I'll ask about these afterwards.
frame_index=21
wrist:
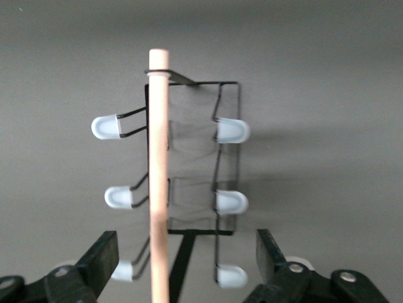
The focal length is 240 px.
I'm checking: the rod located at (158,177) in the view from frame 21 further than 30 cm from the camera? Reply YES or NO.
NO
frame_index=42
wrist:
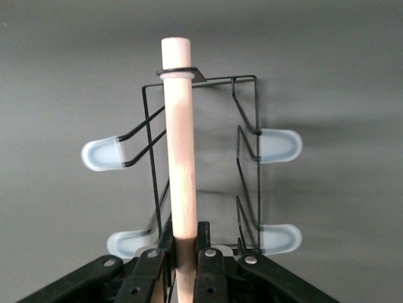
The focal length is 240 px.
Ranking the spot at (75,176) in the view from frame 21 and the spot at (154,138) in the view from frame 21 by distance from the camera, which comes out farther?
The spot at (75,176) in the view from frame 21
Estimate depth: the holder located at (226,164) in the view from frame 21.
35.9 cm
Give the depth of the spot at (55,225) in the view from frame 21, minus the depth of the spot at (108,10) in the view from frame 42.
9.4 cm
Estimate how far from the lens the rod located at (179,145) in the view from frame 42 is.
12.1 cm
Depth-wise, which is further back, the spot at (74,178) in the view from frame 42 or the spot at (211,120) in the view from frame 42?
The spot at (74,178) in the view from frame 42
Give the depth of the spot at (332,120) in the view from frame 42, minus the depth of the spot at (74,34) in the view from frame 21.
-5.6 cm
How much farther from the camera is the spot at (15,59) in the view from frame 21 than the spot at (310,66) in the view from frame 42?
8.0 cm
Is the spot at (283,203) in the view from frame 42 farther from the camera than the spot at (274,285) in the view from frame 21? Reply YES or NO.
YES
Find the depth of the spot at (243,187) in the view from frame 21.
36.3 cm
